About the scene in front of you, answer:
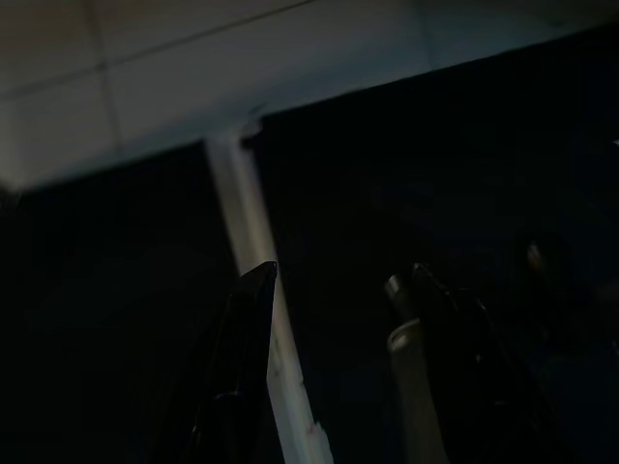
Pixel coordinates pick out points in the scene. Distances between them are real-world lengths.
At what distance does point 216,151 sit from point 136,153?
158 millimetres

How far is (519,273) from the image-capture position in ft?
2.049

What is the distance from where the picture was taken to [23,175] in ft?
2.535

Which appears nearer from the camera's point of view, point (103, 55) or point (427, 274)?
point (427, 274)

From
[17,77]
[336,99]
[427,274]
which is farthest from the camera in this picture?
[17,77]

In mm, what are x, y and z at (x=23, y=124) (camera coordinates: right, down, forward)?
(-576, -214, 784)

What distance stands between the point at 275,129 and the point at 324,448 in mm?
568

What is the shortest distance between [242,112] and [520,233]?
51.0 centimetres

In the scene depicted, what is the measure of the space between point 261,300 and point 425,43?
703 mm

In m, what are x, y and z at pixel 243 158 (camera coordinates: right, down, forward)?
(-0.122, -0.129, 0.697)

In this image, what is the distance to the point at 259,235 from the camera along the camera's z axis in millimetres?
691

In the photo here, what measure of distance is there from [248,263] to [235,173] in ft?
0.526

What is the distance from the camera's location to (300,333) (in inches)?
26.95

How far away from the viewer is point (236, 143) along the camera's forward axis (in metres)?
0.700

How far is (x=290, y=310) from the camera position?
2.249 ft

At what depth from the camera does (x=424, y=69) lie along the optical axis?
0.668m

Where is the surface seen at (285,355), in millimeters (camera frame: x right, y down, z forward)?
(-46, 217, 690)

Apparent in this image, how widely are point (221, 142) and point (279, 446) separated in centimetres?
54.9

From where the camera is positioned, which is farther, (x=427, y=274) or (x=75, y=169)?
(x=75, y=169)

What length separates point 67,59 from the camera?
0.774 meters

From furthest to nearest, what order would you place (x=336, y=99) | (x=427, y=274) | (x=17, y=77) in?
(x=17, y=77) > (x=336, y=99) > (x=427, y=274)

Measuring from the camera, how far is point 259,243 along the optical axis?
69.1cm

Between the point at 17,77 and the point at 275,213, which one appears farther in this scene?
the point at 17,77
